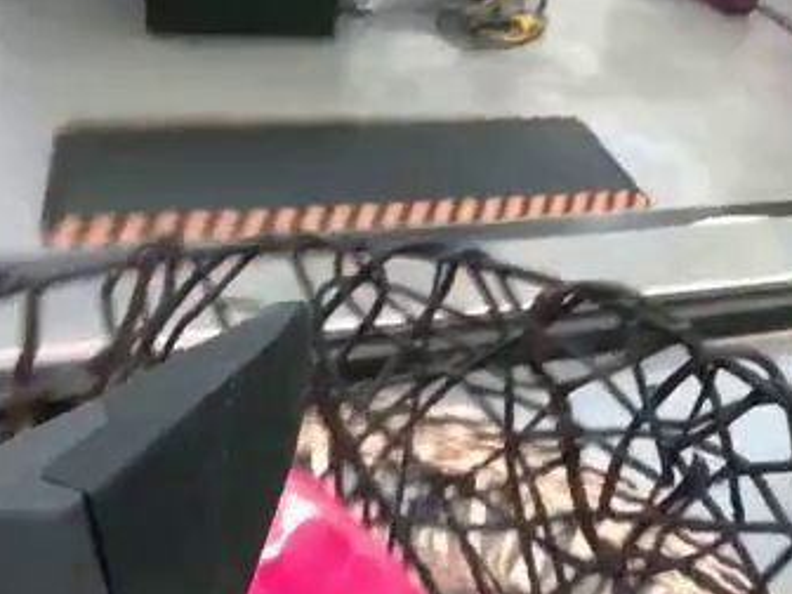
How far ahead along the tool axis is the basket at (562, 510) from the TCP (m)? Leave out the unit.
0.10
